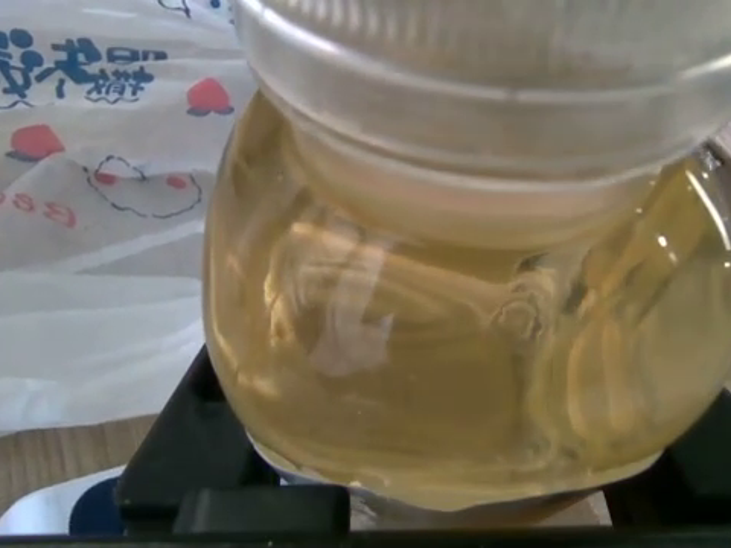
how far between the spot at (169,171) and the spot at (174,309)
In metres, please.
They're about 0.108 m apart.
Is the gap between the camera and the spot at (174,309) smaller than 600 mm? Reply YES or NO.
YES.
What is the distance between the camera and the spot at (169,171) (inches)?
The camera is 13.1 in from the spot at (169,171).
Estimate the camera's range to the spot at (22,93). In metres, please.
Maybe 0.260 m.
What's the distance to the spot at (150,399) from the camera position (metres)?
That's 0.210 m.
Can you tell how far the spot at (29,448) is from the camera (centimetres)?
20.4 cm from the camera.
